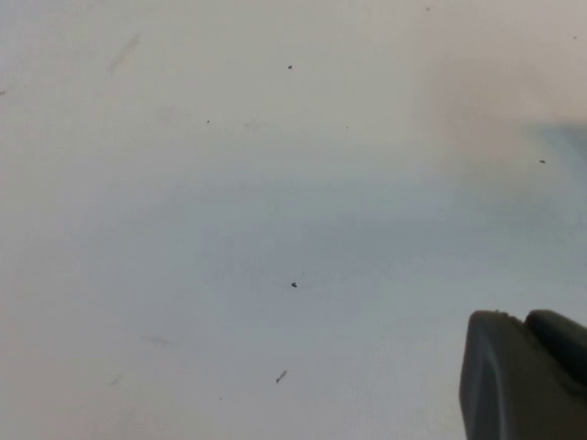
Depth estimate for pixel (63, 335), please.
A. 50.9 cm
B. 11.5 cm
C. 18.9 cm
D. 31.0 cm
D. 31.0 cm
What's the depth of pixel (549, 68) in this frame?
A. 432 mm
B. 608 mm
A. 432 mm
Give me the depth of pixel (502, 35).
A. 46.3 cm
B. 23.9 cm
A. 46.3 cm
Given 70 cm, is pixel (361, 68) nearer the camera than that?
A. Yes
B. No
A. Yes
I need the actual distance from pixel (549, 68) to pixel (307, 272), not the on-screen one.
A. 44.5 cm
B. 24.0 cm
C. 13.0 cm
B. 24.0 cm
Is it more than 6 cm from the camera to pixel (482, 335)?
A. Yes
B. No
A. Yes
